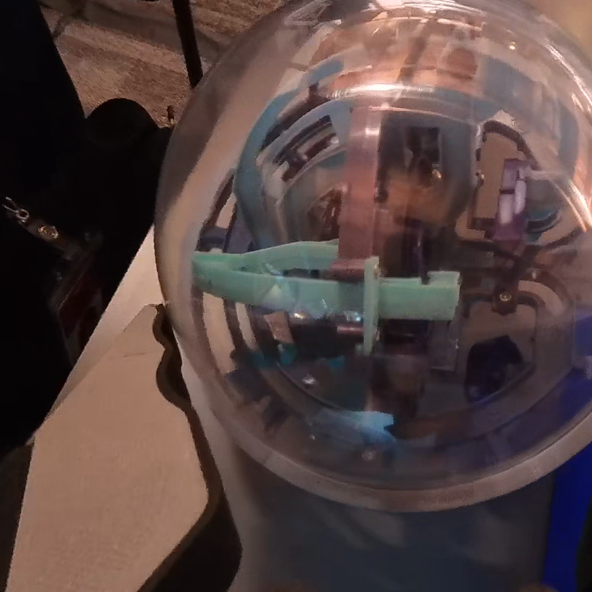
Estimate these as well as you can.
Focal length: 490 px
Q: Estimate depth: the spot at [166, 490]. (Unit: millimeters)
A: Approx. 78 mm
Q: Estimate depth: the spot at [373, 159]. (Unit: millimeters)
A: Approx. 108 mm
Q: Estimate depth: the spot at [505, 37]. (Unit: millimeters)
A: Approx. 110 mm
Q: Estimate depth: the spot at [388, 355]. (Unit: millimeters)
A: Approx. 108 mm
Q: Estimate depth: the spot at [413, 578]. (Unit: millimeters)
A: Approx. 186 mm
